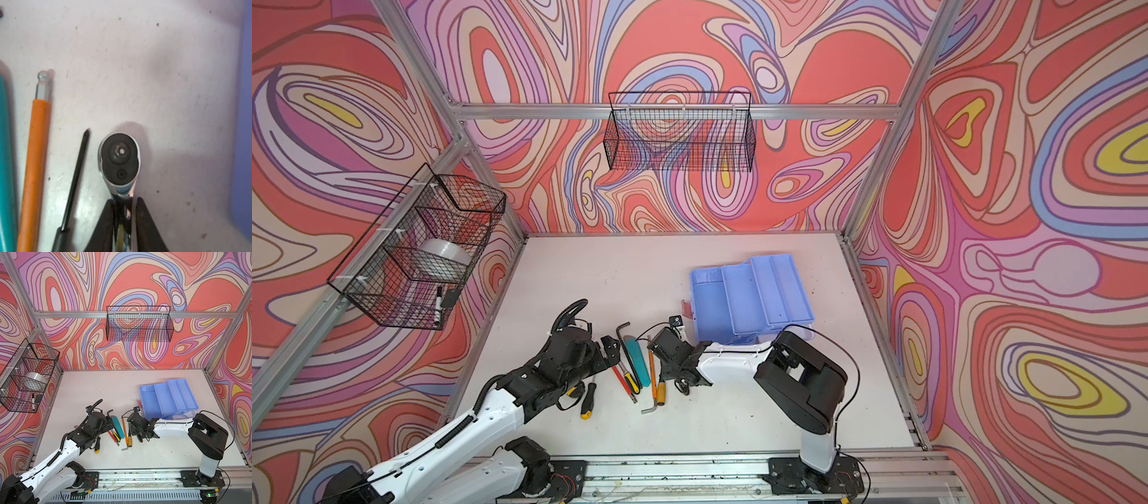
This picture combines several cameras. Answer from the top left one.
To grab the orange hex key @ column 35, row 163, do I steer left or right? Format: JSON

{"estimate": "left"}

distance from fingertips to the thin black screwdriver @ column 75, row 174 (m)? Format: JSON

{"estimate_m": 0.038}

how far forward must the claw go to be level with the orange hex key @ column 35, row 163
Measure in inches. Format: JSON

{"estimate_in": 0.7}

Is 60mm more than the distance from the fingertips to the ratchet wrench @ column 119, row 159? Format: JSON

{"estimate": true}

